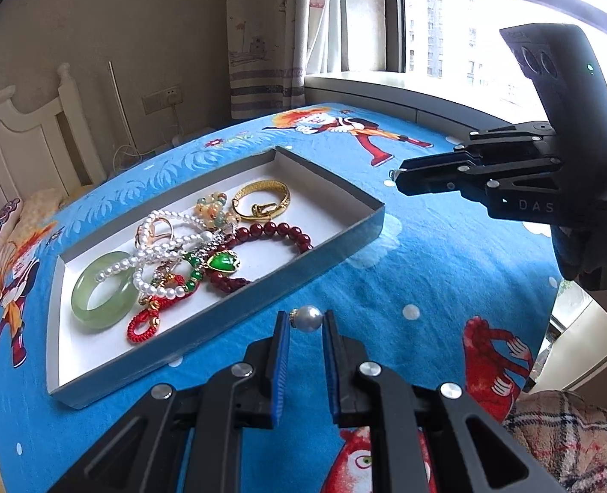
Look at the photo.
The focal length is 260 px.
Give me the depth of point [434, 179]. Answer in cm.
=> 14.9
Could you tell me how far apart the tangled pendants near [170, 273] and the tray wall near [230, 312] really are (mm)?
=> 71
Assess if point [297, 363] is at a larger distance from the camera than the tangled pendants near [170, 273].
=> No.
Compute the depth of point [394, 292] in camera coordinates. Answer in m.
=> 0.177
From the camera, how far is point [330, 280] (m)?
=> 0.190
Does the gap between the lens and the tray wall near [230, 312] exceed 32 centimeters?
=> No.
